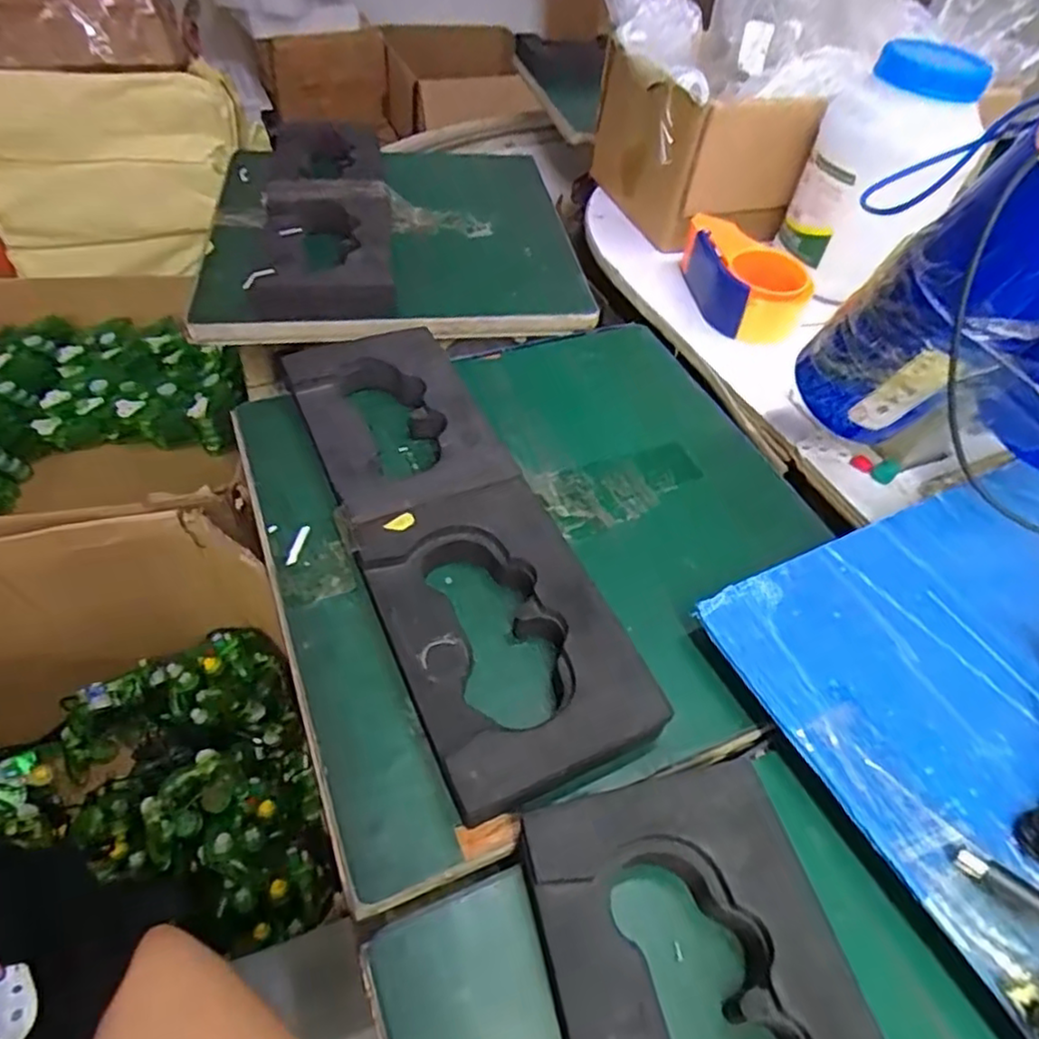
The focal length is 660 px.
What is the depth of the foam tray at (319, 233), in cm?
76.2
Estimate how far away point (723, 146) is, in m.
0.696
